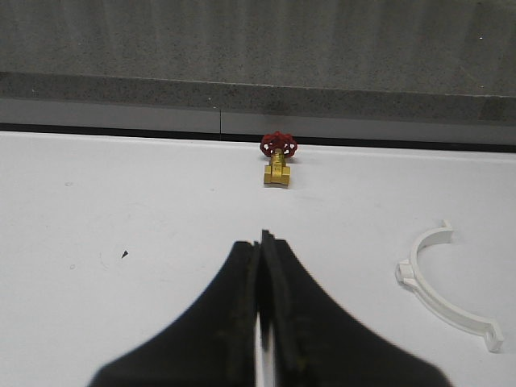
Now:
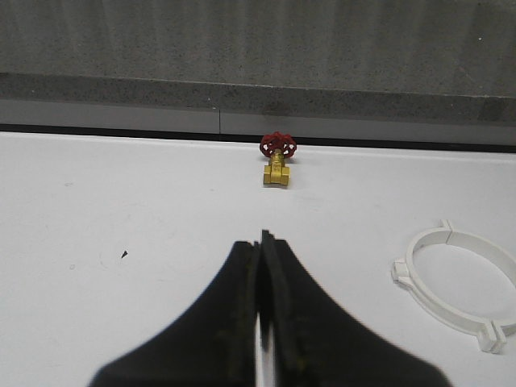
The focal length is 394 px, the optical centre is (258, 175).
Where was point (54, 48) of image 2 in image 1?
[54, 47]
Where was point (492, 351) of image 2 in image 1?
[498, 350]
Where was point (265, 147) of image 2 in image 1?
[266, 146]
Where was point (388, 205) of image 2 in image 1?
[389, 205]
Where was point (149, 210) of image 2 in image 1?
[149, 210]
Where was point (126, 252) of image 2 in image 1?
[126, 252]
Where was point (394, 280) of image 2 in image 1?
[399, 282]
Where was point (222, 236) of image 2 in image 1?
[223, 236]
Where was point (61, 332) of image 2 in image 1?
[61, 332]
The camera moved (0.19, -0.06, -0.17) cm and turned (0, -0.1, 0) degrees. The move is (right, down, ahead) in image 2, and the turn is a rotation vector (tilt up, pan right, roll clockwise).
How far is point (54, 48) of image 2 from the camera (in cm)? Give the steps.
In image 1: (54, 47)
Lens distortion: small
Corrected for the turn = (54, 47) rotated by (0, 0.1, 0) degrees = (55, 47)
Parallax in x = 55 - 54 = 1 px, too small to triangulate
Depth ≈ 61.8 cm
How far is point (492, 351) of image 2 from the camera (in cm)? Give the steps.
In image 1: (498, 350)
Lens distortion: small
Corrected for the turn = (498, 350) rotated by (0, 0.1, 0) degrees = (499, 350)
Parallax in x = 499 - 492 = 7 px, too small to triangulate
Depth ≈ 35.3 cm
